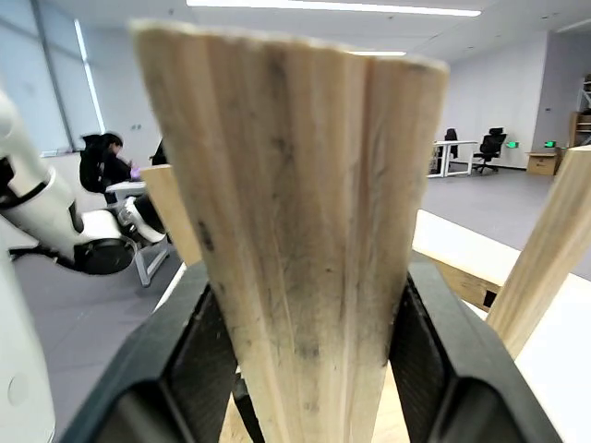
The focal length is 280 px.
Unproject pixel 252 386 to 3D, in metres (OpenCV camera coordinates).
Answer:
(-0.015, 0.044, 0.082)

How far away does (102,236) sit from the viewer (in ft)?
1.161

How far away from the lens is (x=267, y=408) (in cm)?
8.7

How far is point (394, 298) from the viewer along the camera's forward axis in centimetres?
6.5

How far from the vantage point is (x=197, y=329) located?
0.188 feet

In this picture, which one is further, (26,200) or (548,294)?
(26,200)

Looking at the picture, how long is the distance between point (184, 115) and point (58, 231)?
38.0cm

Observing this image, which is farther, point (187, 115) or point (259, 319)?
point (259, 319)

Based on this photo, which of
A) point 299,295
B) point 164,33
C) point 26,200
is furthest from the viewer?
point 26,200

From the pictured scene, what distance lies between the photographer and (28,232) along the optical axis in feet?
1.014

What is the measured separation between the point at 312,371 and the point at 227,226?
0.048 metres

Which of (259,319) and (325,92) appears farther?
(259,319)

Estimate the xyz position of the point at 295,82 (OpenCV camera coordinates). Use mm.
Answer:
(-2, -25, 45)

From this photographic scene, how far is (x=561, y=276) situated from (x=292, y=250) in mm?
134

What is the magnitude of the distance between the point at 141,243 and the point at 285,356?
1.264 ft

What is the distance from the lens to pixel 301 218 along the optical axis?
2.19 inches

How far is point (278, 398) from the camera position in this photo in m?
0.084

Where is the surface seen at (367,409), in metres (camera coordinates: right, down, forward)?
(0.020, 0.056, 0.090)

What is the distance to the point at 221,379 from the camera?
68 mm

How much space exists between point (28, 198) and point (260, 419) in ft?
1.148

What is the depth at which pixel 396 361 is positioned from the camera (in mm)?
72

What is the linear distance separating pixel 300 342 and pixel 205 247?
0.111 ft

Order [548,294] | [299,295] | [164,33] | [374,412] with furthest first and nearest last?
[548,294] → [374,412] → [299,295] → [164,33]
